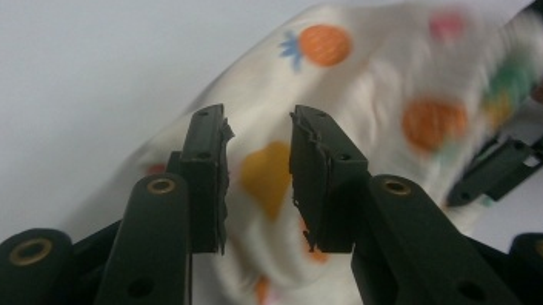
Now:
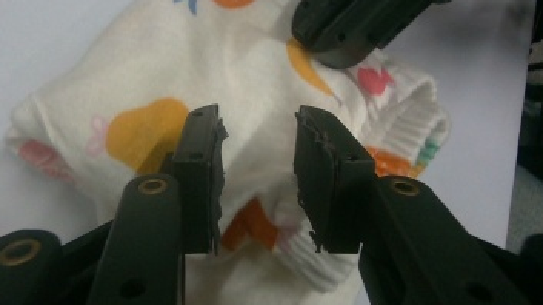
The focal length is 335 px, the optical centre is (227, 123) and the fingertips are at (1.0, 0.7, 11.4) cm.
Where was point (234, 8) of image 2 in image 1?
[329, 66]
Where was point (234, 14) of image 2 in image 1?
[328, 72]
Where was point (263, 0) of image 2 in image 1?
[355, 56]
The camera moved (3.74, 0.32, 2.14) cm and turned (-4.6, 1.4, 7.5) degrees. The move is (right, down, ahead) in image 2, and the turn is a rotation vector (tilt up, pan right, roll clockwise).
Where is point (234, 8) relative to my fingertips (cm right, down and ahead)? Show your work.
Match in image 1: (329, 66)
Lens distortion: small
With the camera's turn undone = (329, 66) rotated by (4.6, -1.4, -7.5) degrees = (312, 26)
Shift in x = 312 − 234 = 78 px
Pixels from centre = 312 − 227 = 85 px
Depth = (focal length × move right − pixels from centre × move ahead) ÷ shift = (335 × 3.74 − 85 × 2.14) ÷ 78 = (1252.9 − 181.9) ÷ 78 = 1071 ÷ 78 = 13.7 cm
Right of the camera = (x − centre x) × depth ÷ focal length = (234 − 227) × 13.7 ÷ 335 = 0.3 cm
Down from the camera = (y − centre y) × depth ÷ focal length = (8 − 123) × 13.7 ÷ 335 = -4.7 cm
Offset = (right, down, depth) − fingertips = (0.3, -4.7, 13.7) − (1.0, 0.7, 11.4) = (-0.7, -5.4, 2.3) cm
Would closing now pinch that exact spot? no
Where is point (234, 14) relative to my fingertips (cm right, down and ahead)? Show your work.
Match in image 1: (328, 72)
Lens distortion: small
With the camera's turn undone = (328, 72) rotated by (4.6, -1.4, -7.5) degrees = (311, 32)
Shift in x = 311 − 234 = 77 px
Pixels from centre = 311 − 227 = 84 px
Depth = (focal length × move right − pixels from centre × move ahead) ÷ shift = (335 × 3.74 − 84 × 2.14) ÷ 77 = (1252.9 − 179.76) ÷ 77 = 1073.14 ÷ 77 = 13.9 cm
Right of the camera = (x − centre x) × depth ÷ focal length = (234 − 227) × 13.9 ÷ 335 = 0.3 cm
Down from the camera = (y − centre y) × depth ÷ focal length = (14 − 123) × 13.9 ÷ 335 = -4.5 cm
Offset = (right, down, depth) − fingertips = (0.3, -4.5, 13.9) − (1.0, 0.7, 11.4) = (-0.7, -5.2, 2.5) cm
Would closing now pinch that exact spot? no
